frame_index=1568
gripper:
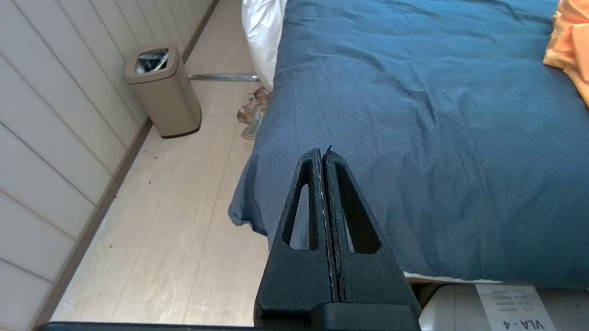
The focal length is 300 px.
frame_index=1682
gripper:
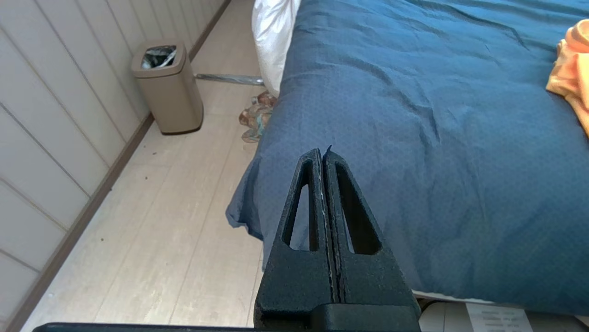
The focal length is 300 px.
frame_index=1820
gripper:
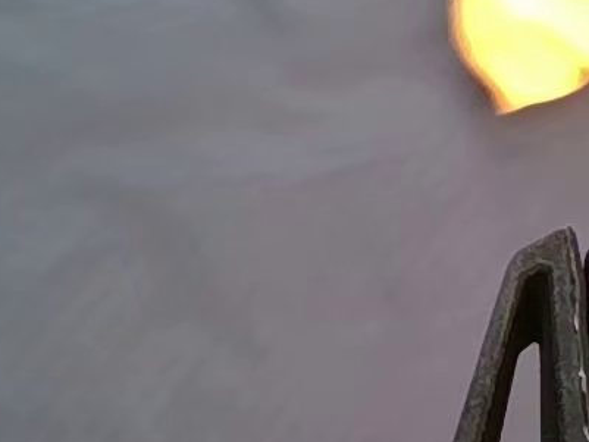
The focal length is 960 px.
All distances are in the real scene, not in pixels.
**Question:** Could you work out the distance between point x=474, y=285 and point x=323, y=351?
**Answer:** About 5.9 centimeters.

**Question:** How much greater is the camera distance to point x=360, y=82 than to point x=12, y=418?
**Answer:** About 5.1 centimeters.

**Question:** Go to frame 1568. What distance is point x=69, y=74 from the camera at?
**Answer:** About 93.7 centimeters.

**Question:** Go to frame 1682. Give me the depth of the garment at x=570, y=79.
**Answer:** About 39.5 centimeters.

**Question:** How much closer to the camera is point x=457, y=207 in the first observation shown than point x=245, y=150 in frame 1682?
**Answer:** 83.2 centimeters.

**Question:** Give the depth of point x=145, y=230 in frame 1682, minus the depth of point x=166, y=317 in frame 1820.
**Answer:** 69.3 centimeters.

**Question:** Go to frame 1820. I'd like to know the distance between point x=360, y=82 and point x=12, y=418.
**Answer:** About 16.2 centimeters.

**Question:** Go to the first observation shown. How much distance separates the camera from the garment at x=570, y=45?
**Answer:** About 38.3 centimeters.

